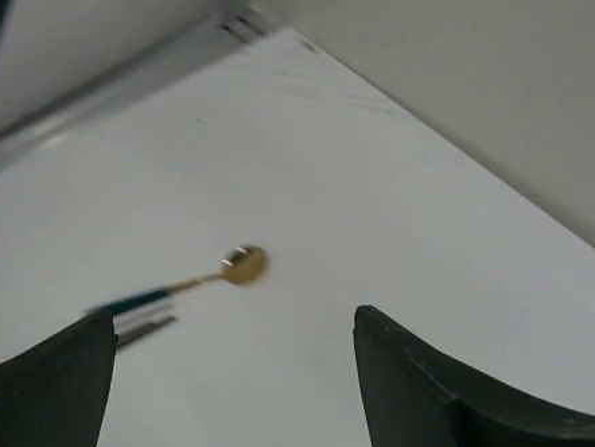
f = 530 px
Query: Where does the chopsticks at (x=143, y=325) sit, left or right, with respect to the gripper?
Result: left
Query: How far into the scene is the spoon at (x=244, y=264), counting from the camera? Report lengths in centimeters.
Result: ~54.2cm
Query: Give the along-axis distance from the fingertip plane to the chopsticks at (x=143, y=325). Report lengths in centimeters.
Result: ~19.4cm
